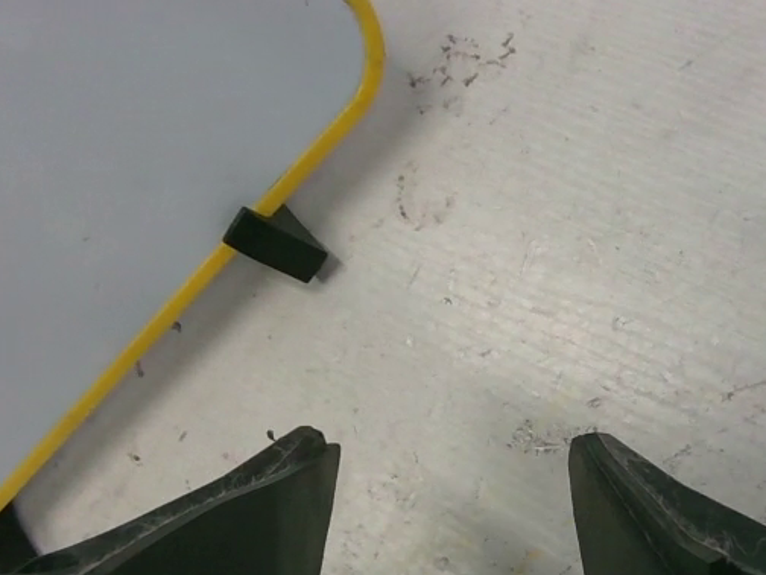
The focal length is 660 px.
Operator: How far forward of the tool tip is the whiteboard at (58, 133), along the tool axis? (Unit: centimeters) Round it.
Robot: Roughly 8 centimetres ahead of the tips.
Operator: Does the end effector need a leftward or rightward shift to align with the whiteboard at (58, 133)?
Robot: From what I can see, left.
